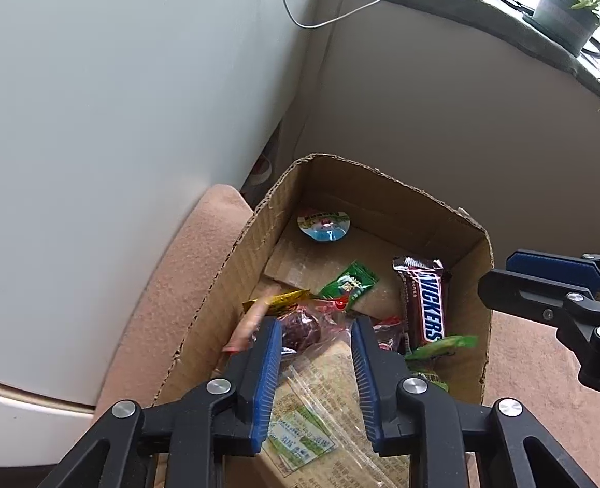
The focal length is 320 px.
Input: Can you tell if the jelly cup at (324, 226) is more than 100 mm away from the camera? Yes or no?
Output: yes
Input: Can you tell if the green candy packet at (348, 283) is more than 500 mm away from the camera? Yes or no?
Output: no
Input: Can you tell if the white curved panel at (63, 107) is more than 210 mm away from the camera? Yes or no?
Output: no
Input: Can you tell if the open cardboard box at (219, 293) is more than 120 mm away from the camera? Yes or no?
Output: yes
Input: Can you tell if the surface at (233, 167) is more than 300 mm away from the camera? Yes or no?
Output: yes
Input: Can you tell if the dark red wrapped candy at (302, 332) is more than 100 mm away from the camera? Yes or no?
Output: yes
